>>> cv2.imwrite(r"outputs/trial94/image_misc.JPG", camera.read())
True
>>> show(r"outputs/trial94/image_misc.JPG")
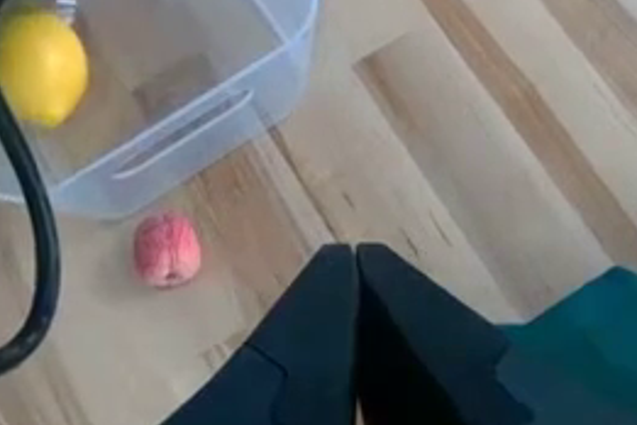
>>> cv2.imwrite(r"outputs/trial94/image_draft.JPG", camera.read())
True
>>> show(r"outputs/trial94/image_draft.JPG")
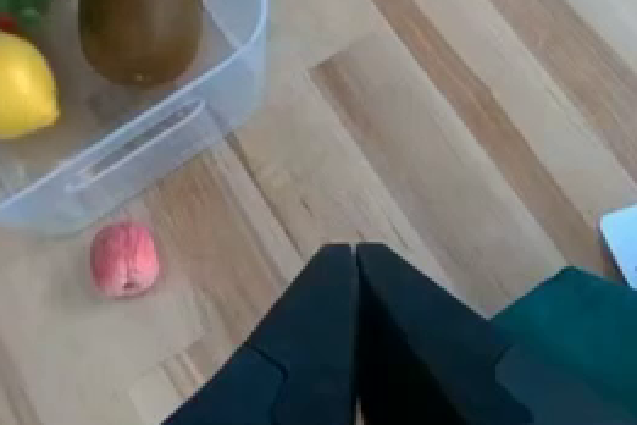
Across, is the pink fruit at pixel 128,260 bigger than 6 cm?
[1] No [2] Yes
1
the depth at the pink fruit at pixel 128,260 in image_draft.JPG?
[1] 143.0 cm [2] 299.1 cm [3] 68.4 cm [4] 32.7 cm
4
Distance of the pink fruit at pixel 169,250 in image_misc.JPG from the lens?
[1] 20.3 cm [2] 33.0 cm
2
